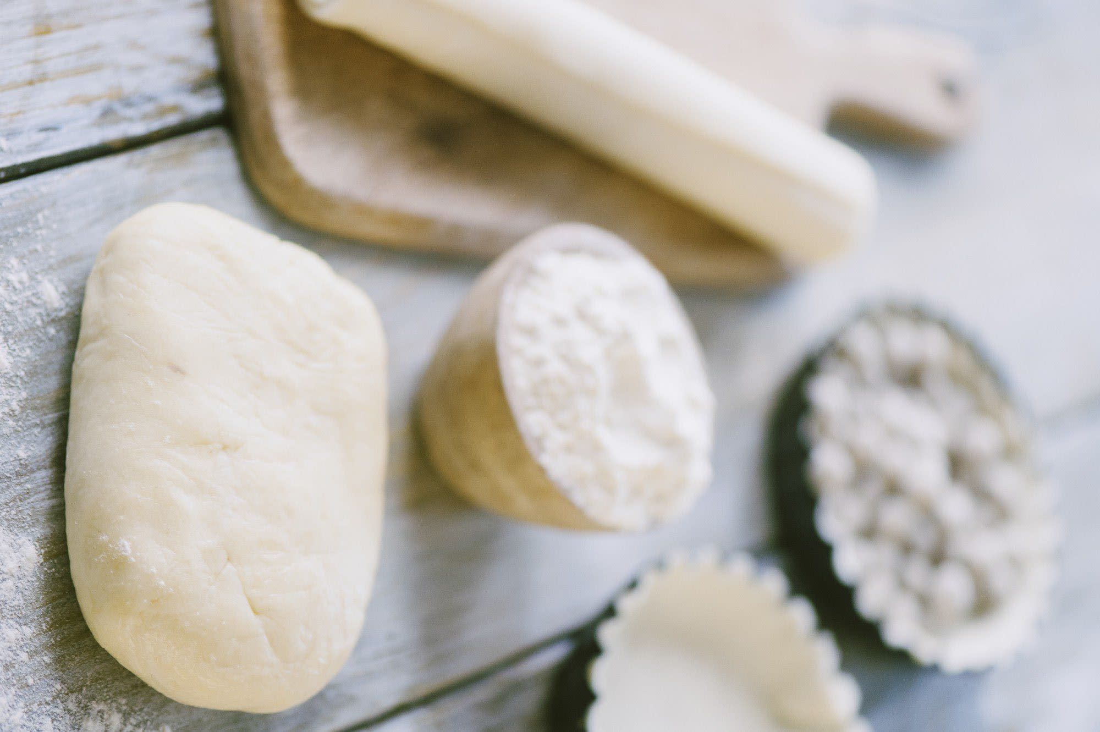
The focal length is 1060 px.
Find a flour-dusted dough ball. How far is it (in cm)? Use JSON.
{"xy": [223, 458], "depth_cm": 34.8}
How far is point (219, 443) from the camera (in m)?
0.348
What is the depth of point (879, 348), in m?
0.505
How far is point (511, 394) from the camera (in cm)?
37.0
